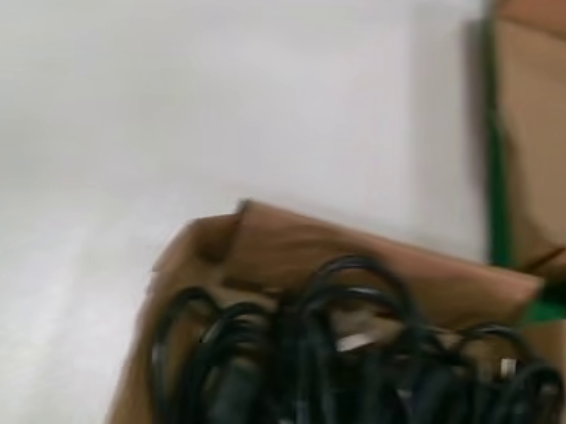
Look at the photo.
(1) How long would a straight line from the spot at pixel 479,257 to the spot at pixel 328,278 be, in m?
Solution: 0.136 m.
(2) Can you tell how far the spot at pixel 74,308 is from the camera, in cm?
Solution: 30.7 cm.
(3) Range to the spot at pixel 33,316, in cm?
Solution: 30.0 cm.
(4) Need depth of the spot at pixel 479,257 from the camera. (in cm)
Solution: 38.1 cm.
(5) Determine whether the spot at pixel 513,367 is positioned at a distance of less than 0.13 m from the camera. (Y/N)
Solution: N.
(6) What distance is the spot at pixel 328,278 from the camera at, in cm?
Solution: 29.9 cm.
